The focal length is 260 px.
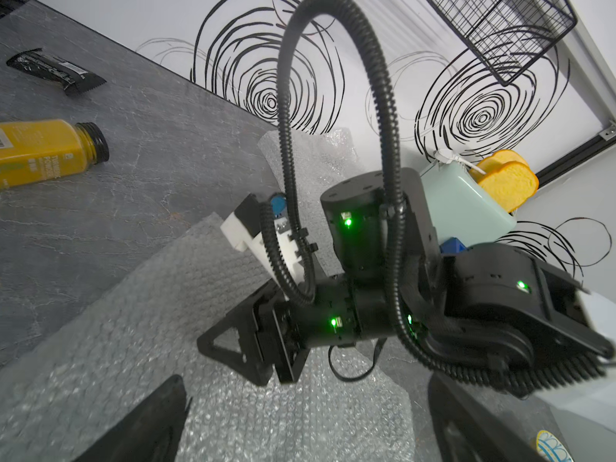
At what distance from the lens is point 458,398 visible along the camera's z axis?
0.08m

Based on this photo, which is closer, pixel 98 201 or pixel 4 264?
pixel 4 264

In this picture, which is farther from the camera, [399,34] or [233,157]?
[399,34]

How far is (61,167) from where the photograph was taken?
25.3cm

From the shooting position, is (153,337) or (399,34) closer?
(153,337)

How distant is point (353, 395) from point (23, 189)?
406 millimetres

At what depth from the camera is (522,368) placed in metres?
0.13

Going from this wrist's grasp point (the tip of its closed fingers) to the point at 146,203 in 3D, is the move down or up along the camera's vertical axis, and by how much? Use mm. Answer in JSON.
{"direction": "up", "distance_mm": 80}

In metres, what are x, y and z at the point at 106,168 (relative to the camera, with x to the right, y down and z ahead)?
(-0.227, -0.065, 0.289)

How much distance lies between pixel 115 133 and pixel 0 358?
23.9 centimetres

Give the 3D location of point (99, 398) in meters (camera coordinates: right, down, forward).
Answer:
(-0.167, 0.125, 0.203)

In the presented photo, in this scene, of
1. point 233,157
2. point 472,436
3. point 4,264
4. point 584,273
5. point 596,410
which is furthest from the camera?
point 584,273

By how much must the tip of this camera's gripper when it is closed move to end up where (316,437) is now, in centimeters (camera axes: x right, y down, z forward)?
(1.0, 15.9, 18.3)

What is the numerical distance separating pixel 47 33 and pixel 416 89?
1.982ft

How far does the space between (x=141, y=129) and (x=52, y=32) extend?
0.16 meters

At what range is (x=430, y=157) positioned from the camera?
0.67 metres

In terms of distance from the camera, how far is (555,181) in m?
0.73

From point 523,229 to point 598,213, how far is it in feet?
0.52

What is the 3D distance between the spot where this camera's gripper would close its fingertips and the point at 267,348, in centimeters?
10.1

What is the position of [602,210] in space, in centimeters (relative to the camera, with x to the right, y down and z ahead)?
(72.5, -4.8, 64.0)

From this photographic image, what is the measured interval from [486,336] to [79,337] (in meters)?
0.30

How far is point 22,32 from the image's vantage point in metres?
0.31

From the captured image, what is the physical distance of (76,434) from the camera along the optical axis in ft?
0.62

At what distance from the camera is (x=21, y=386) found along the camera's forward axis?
185 millimetres

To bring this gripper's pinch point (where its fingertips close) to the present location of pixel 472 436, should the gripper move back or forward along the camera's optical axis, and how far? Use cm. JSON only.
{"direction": "back", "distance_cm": 2.6}

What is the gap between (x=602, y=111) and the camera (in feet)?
1.93

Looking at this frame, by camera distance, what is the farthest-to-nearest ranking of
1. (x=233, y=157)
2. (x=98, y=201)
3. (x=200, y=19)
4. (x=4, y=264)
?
(x=200, y=19) → (x=233, y=157) → (x=98, y=201) → (x=4, y=264)
